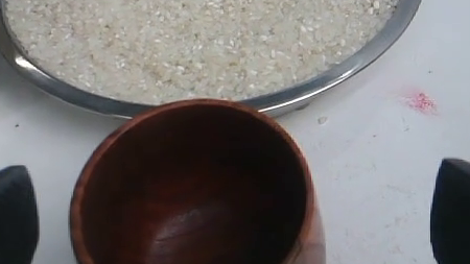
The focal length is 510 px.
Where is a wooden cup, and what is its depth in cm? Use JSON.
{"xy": [197, 235], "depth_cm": 18.7}
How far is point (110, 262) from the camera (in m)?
0.162
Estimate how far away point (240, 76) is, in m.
0.228
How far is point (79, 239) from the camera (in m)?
0.132
